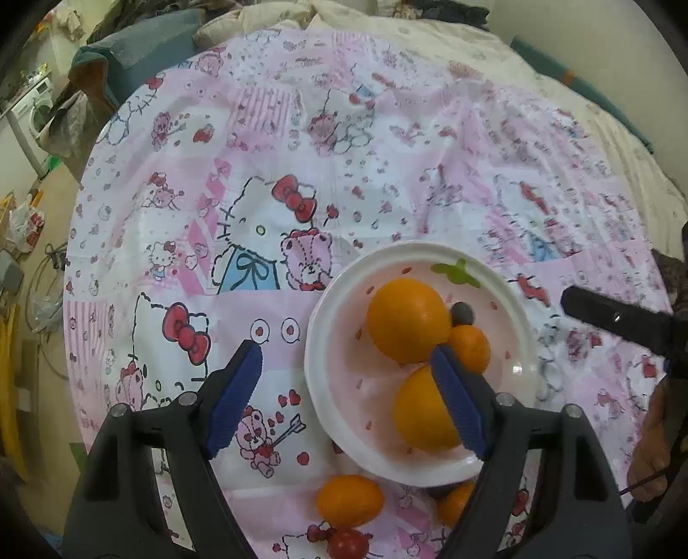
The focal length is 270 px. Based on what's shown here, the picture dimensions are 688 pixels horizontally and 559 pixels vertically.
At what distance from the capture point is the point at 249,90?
0.299 m

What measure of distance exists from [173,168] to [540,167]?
0.520 meters

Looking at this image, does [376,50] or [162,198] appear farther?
[376,50]

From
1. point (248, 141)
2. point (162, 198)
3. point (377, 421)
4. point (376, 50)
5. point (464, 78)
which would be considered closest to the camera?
point (377, 421)

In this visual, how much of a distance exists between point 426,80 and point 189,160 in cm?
47.8

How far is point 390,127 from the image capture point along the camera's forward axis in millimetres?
316

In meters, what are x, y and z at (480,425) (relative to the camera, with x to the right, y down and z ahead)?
(0.041, 0.045, 0.063)

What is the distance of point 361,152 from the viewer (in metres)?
0.282

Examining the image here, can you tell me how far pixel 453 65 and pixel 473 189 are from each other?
0.513 metres

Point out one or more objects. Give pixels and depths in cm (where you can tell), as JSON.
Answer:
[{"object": "small tangerine", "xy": [471, 346], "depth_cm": 17.7}, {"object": "white plate", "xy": [327, 327], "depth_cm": 18.5}, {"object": "red fruit", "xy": [348, 544]}, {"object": "dark grape", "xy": [462, 313], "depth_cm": 20.8}]

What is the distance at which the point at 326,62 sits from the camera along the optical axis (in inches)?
13.67

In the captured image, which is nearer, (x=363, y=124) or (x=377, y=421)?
(x=377, y=421)

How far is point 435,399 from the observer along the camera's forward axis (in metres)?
0.137

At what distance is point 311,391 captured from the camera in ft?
0.512

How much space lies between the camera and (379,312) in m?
0.170

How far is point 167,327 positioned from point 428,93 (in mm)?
455

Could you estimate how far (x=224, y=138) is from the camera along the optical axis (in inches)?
10.36

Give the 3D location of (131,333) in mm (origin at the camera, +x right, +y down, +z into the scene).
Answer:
(-166, 45, 151)
